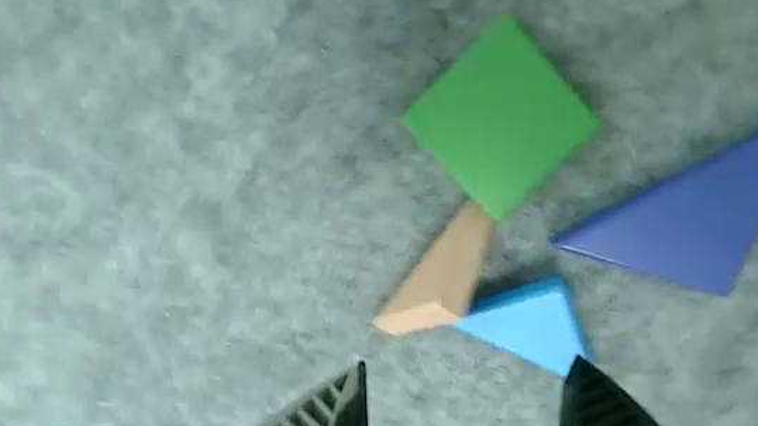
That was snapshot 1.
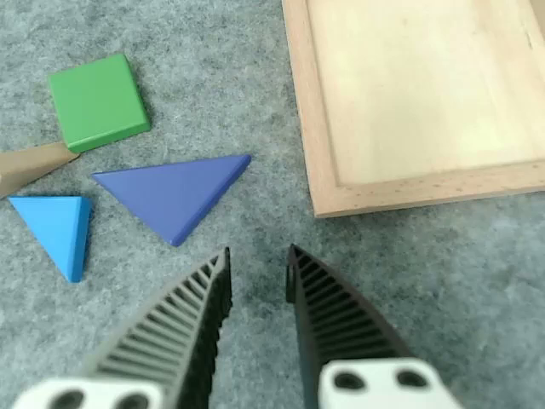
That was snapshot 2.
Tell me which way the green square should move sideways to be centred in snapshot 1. left
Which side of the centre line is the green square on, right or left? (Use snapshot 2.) left
